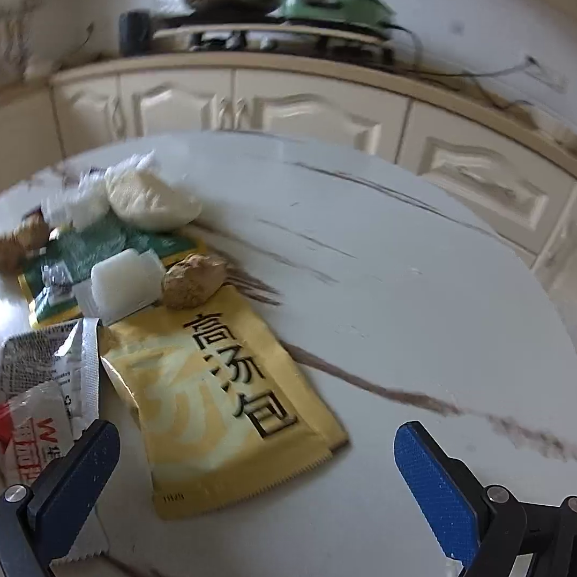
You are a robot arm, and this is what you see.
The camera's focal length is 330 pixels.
Where the yellow soup packet at pixel x=232, y=419 is the reference, is the green packet at pixel x=47, y=278 right or left of it in the photo?
Answer: Left
To get the green packet at pixel x=47, y=278 to the yellow soup packet at pixel x=232, y=419, which way does it have to go in the frame: down or up?
Answer: Down
Considering only width, is the yellow soup packet at pixel x=232, y=419 too wide to pass between fingers opened to 0.15 metres? Answer yes or no.
Answer: No
